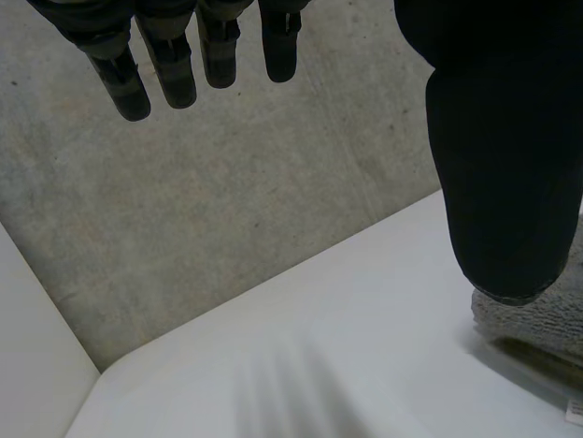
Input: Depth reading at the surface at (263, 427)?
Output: Roughly 343 mm
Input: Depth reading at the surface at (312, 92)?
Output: Roughly 650 mm
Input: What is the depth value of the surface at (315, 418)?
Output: Roughly 329 mm
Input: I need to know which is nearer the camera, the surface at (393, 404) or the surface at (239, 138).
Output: The surface at (393, 404)
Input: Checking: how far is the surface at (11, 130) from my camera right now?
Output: Roughly 570 mm
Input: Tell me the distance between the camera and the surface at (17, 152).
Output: Roughly 575 mm
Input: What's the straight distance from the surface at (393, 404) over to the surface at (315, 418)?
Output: Roughly 72 mm
